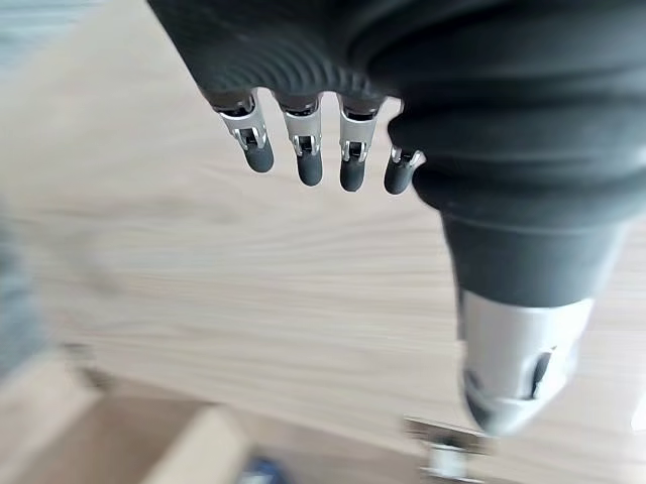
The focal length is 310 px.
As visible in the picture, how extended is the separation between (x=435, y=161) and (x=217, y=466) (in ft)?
1.452

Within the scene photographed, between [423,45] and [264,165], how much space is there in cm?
13.1

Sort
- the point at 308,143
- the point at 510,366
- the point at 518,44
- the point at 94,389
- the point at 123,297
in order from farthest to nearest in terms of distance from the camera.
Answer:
the point at 94,389 → the point at 123,297 → the point at 308,143 → the point at 510,366 → the point at 518,44

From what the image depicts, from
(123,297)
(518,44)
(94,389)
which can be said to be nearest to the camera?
(518,44)

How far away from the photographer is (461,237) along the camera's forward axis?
0.061 m

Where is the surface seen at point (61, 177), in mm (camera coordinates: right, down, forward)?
(-321, -97, 379)

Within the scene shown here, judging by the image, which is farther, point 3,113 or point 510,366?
point 3,113

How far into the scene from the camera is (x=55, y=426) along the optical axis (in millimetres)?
549

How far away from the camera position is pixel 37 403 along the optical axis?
0.530 meters

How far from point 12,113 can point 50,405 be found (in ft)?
1.535

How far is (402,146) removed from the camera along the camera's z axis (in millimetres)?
64

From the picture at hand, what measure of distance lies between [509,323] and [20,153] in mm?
573

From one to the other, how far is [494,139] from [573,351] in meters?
0.191

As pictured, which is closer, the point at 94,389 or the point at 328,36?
the point at 328,36

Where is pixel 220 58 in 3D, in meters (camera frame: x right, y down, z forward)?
(-0.024, -0.044, 0.071)

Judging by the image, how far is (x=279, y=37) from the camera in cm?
6.2

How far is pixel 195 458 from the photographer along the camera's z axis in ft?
1.166

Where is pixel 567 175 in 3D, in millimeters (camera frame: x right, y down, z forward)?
(35, -12, 47)

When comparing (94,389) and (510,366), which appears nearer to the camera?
(510,366)

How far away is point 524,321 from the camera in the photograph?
5.6 centimetres

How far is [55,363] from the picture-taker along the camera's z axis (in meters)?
0.553

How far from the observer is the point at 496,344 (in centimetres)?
6.2
